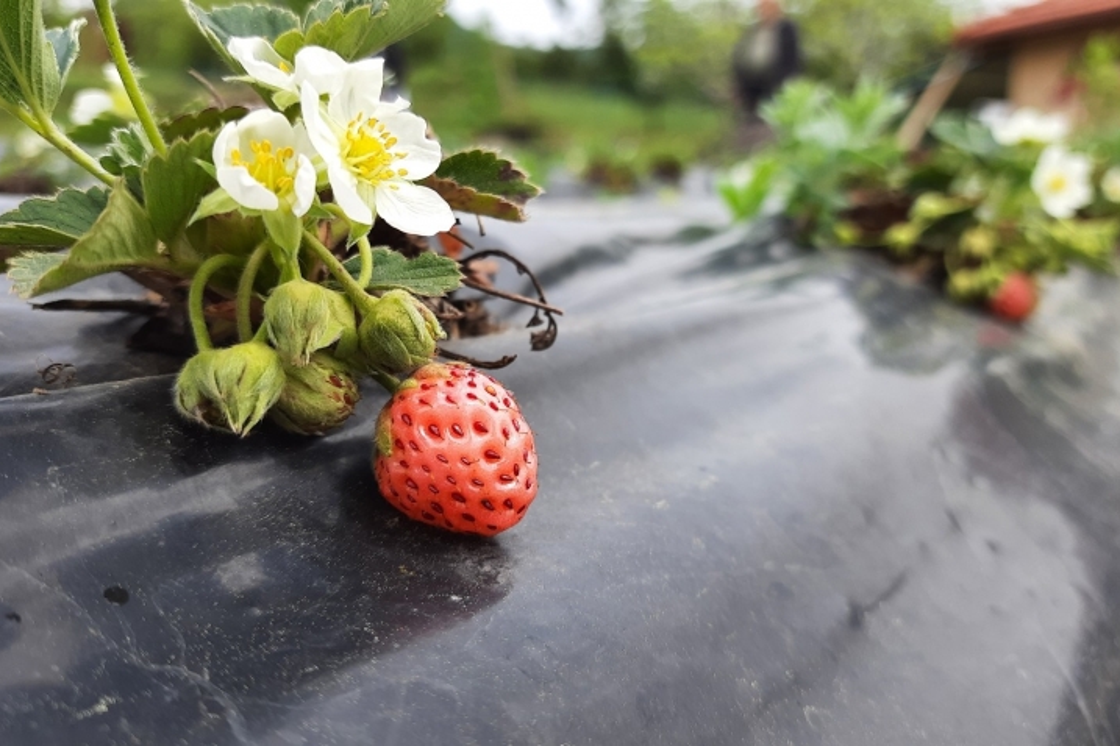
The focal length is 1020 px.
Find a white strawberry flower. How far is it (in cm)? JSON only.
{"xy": [375, 153], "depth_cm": 16.6}
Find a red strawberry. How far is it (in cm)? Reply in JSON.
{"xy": [456, 451], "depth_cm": 16.9}
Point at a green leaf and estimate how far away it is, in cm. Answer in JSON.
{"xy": [94, 250], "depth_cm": 15.6}
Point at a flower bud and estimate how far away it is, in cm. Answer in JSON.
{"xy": [230, 387], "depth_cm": 15.9}
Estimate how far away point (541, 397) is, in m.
0.23
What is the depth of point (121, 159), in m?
0.17
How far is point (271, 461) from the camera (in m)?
0.18
